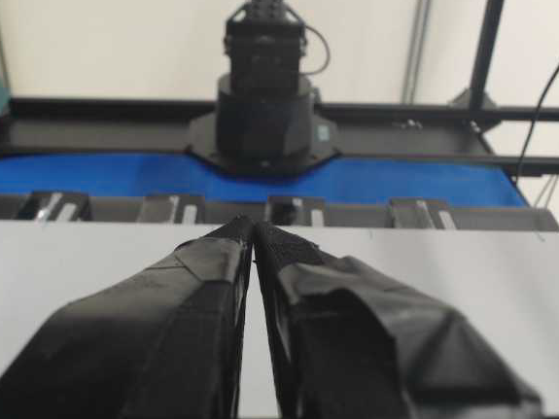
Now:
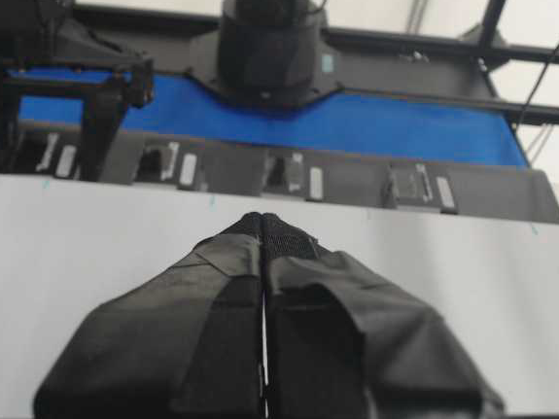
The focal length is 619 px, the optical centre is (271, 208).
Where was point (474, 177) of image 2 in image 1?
[478, 219]
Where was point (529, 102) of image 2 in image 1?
[524, 154]
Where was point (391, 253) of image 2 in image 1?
[395, 265]
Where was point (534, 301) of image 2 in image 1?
[548, 300]
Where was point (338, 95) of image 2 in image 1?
[337, 160]
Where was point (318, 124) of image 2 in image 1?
[318, 187]
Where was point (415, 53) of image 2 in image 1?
[408, 121]
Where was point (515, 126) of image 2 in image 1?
[515, 179]
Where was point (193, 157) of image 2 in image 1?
[194, 207]
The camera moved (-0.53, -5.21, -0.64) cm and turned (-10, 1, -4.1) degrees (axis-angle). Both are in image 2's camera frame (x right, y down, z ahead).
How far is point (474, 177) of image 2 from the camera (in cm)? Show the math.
Same point in image 1: (478, 219)
Lens distortion: small
Without the rotation = (478, 219) rotated by (10, -1, 4.1) degrees = (471, 125)
Parallax in y = 125 − 177 = -52 px
Pixels from centre = 125 − 208 = -83 px
Depth = (focal length × move down − pixels from centre × move ahead) ÷ parallax = (619 × (-5.21) − (-83) × (-0.64)) ÷ (-52) = (-3224.99 − 53.12) ÷ (-52) = -3278.11 ÷ (-52) = 63.0 cm
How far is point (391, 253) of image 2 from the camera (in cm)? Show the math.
Same point in image 1: (395, 265)
Lens distortion: small
Without the rotation = (395, 265) rotated by (10, -1, 4.1) degrees = (383, 165)
Parallax in y = 165 − 253 = -88 px
Pixels from centre = 165 − 208 = -43 px
Depth = (focal length × move down − pixels from centre × move ahead) ÷ parallax = (619 × (-5.21) − (-43) × (-0.64)) ÷ (-88) = (-3224.99 − 27.52) ÷ (-88) = -3252.51 ÷ (-88) = 37.0 cm
